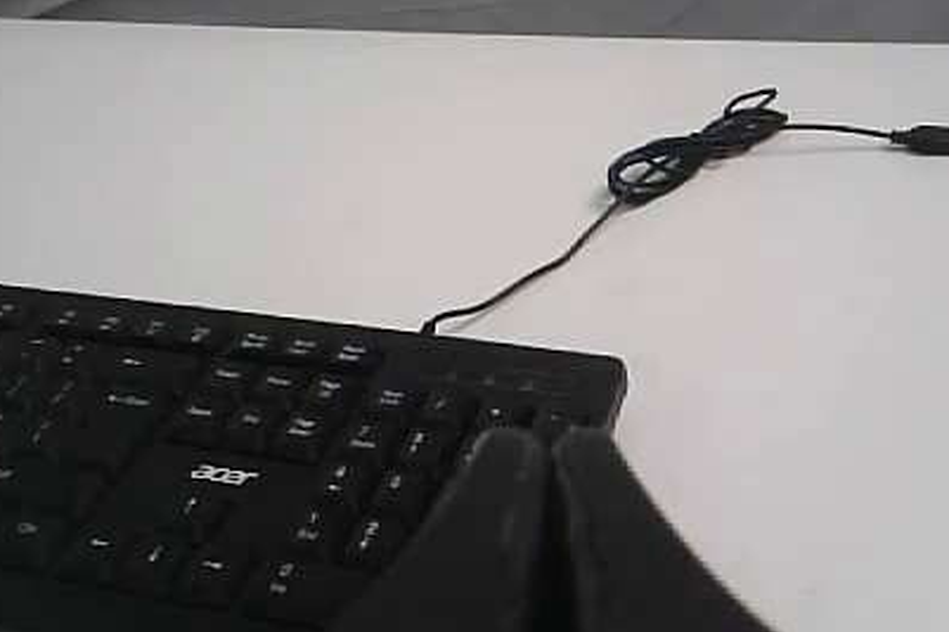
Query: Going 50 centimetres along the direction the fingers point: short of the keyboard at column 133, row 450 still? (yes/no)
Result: No
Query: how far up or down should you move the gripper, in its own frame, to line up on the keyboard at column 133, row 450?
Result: It's 12.0 centimetres down in the gripper's frame.
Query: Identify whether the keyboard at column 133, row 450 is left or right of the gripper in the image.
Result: Left, I think.
